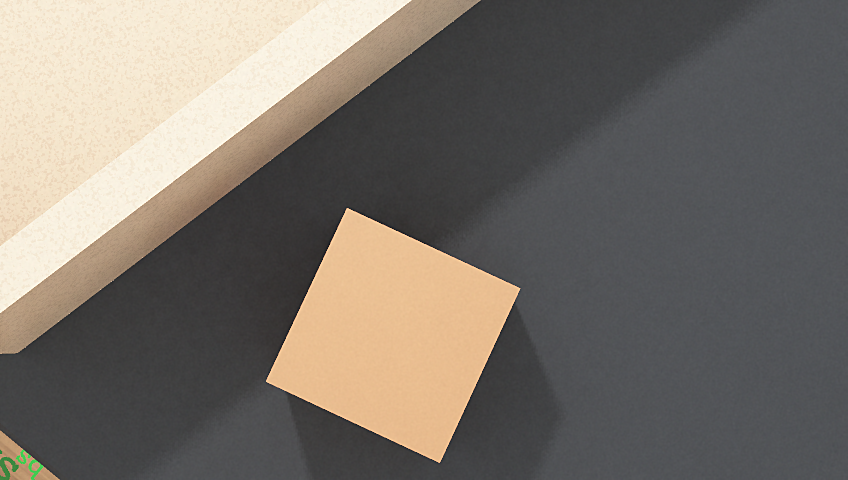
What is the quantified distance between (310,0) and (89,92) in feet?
0.224

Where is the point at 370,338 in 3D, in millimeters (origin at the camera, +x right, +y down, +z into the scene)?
(-14, 25, 443)

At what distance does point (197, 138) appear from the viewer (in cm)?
42.0

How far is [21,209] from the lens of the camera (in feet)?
1.611

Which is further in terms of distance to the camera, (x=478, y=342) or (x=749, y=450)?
(x=749, y=450)

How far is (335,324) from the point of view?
0.443 metres

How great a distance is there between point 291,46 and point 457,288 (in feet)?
0.249

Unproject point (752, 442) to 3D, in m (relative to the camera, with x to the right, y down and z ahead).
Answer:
(0.093, 0.058, 0.490)

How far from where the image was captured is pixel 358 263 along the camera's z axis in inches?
17.49

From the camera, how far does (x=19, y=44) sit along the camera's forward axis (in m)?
0.494

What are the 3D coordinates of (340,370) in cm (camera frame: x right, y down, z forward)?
(-2.1, 3.3, 44.3)

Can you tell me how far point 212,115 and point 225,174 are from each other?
4.5 cm

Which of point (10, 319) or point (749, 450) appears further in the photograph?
point (749, 450)

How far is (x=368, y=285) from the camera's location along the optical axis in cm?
44.4

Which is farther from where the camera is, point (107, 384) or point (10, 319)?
point (107, 384)

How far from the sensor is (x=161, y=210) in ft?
1.458

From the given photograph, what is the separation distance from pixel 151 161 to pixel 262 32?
8.7cm

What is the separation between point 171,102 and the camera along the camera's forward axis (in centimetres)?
49.3

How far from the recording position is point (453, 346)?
0.443 meters

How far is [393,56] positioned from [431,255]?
66mm
